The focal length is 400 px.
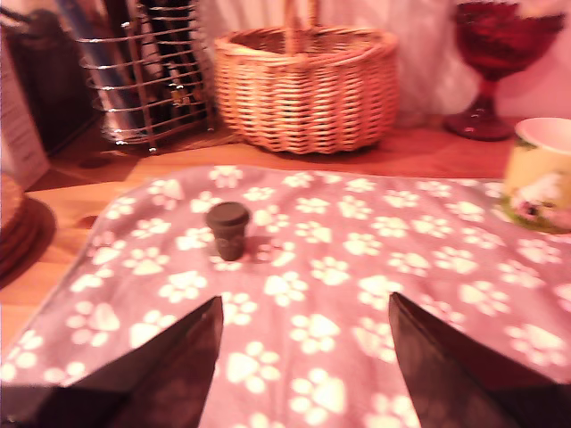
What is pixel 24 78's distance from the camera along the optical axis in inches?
16.57

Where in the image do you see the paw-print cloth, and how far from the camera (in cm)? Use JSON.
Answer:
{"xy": [357, 268], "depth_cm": 32.1}

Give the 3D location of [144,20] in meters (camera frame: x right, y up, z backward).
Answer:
(-0.157, 0.216, -0.443)

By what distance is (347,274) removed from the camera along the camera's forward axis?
1.037 feet

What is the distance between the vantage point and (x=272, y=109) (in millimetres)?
442

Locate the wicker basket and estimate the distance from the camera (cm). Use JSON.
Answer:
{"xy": [308, 85], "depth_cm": 41.7}

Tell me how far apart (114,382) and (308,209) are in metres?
0.32

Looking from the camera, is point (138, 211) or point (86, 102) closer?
point (138, 211)

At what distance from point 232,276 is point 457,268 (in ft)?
0.58

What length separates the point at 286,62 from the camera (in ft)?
1.32

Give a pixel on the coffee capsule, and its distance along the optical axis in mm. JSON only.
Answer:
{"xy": [227, 228], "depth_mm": 302}

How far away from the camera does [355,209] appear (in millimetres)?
390

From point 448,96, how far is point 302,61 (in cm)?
29.0

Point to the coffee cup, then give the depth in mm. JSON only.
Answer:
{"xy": [540, 174], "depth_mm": 337}

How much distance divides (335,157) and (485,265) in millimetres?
223

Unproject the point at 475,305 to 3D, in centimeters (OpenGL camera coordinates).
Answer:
(13.5, -6.3, -29.0)

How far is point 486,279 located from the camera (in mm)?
311

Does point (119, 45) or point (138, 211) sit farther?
point (119, 45)

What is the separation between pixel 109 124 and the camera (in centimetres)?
47.2

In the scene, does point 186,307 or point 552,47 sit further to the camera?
point 552,47

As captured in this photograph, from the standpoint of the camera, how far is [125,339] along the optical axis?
10.36 inches
